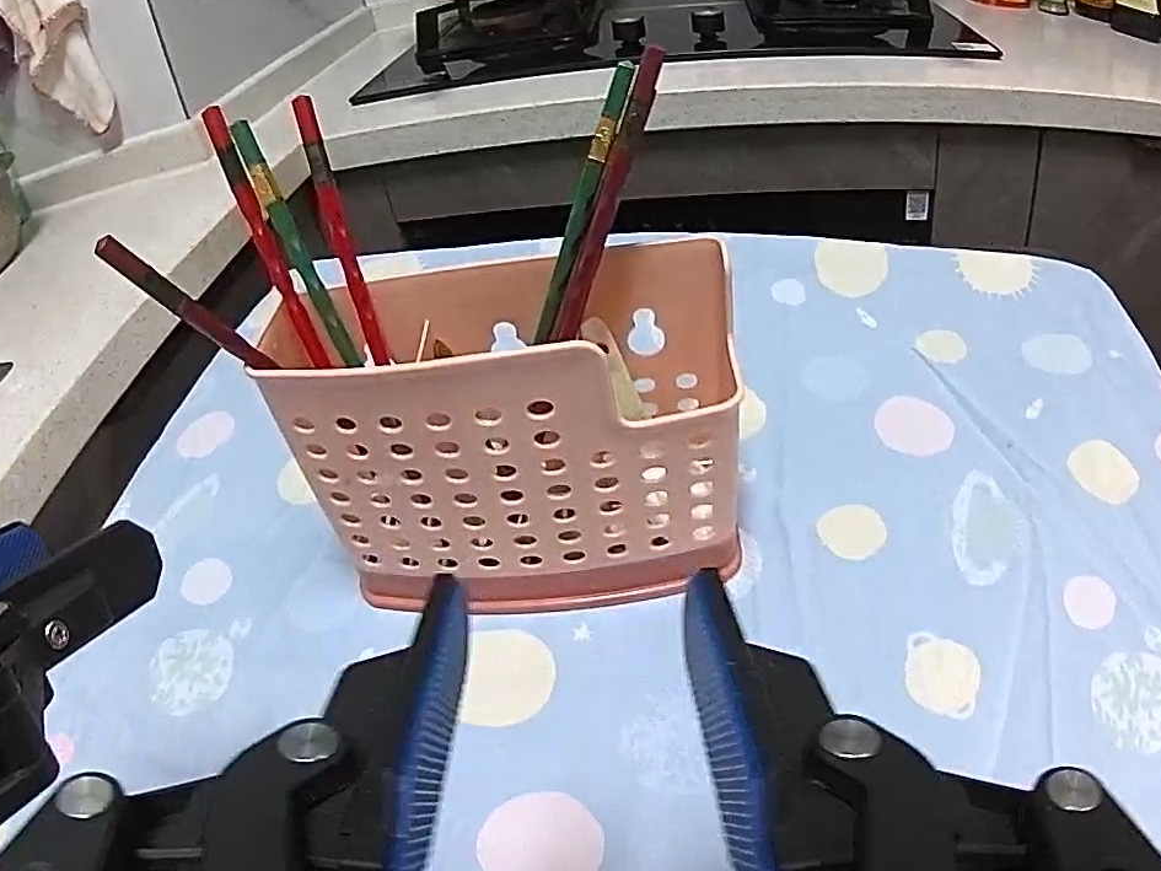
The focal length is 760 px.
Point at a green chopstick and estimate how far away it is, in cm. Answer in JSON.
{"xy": [621, 74], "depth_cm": 25.6}
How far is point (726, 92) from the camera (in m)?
0.68
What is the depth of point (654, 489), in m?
0.30
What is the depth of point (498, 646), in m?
0.33
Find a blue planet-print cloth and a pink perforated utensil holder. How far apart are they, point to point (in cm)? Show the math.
Blue planet-print cloth: at (989, 523), depth ≈ 33.3 cm
Pink perforated utensil holder: at (505, 473), depth ≈ 29.4 cm
Gap across the image ≈ 23.3 cm
Depth gap = 33.3 - 29.4 = 3.9 cm
Straight-line distance = √(gap across the image² + depth gap²) = √(23.3² + 3.9²) = 23.6 cm
